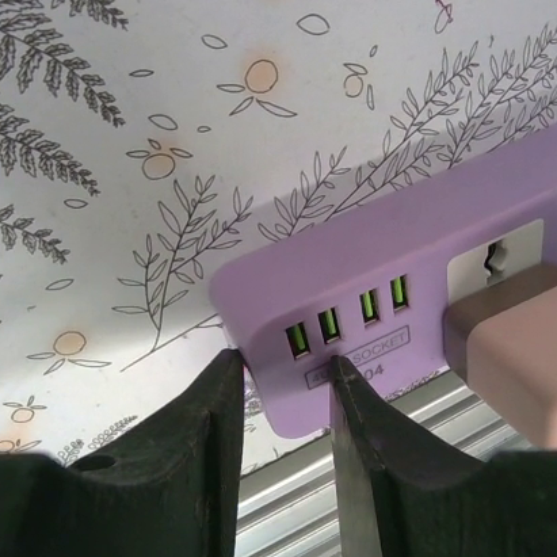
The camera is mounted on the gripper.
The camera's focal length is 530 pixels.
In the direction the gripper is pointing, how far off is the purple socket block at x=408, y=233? 1.0 inches.
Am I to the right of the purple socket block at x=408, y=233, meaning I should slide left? No.
